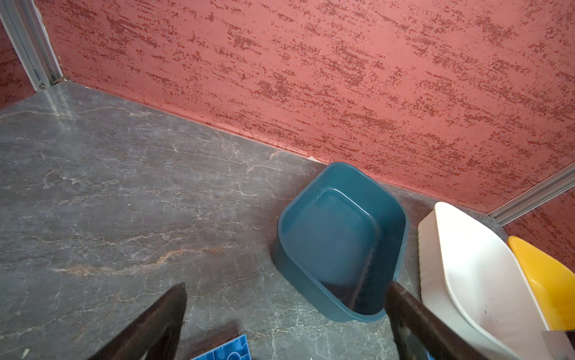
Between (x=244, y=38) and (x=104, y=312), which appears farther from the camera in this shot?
(x=244, y=38)

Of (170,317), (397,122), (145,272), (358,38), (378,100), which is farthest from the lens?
(397,122)

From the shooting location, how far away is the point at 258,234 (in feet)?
1.03

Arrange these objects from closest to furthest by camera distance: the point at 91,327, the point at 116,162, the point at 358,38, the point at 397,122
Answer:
1. the point at 91,327
2. the point at 116,162
3. the point at 358,38
4. the point at 397,122

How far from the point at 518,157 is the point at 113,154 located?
2.836 feet

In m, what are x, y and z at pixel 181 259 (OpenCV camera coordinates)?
(-0.131, 0.095, 0.256)

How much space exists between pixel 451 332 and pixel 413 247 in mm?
405

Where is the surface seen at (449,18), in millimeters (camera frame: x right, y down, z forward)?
(262, -238, 321)

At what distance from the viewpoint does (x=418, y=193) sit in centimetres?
54.6

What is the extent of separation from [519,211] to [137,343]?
0.90m

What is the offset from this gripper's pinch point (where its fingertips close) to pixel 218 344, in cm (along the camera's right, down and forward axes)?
(-7.0, 11.4, 12.0)

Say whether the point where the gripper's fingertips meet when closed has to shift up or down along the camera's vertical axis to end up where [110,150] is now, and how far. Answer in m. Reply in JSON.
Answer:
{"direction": "up", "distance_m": 0.093}

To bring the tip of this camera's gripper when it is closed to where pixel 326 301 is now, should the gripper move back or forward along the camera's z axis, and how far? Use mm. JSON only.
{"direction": "forward", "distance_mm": 134}

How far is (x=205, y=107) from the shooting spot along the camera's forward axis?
1.468 ft

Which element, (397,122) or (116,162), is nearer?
(116,162)

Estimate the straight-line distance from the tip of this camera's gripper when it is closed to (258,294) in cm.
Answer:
18.9

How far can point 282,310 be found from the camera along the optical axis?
256mm

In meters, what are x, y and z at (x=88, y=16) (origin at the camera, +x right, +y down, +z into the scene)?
(-0.338, -0.260, 0.346)

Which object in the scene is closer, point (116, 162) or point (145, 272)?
point (145, 272)

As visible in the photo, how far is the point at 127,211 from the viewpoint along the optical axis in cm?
27.2

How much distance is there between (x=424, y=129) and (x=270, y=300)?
457mm

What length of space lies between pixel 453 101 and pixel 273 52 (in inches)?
14.63

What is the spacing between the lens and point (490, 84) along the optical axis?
0.39 m

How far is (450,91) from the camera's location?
39.7 centimetres

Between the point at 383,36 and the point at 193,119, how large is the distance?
0.41m

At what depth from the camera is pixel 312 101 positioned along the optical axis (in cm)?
42.4

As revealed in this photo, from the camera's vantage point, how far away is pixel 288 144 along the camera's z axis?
50.1 cm
